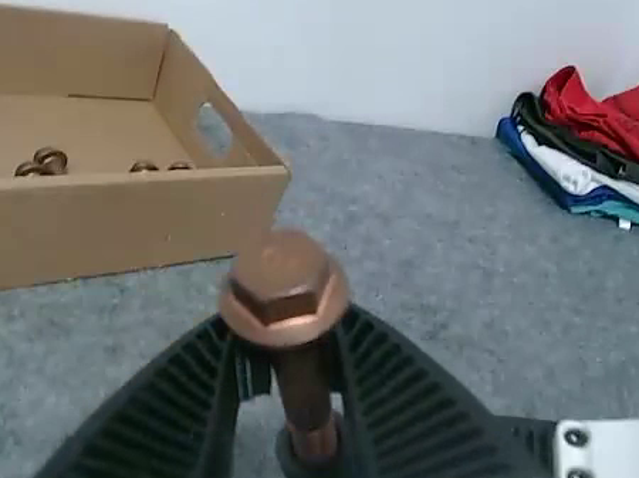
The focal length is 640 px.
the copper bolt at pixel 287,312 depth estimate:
111 millimetres.
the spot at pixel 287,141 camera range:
548 millimetres.
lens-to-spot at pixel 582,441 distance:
151 millimetres.
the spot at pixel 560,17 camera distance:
659 millimetres.
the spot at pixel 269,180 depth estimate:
369 millimetres.
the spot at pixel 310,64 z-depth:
571 millimetres.
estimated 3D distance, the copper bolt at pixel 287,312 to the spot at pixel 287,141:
449 millimetres.
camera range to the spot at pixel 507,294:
491 millimetres.
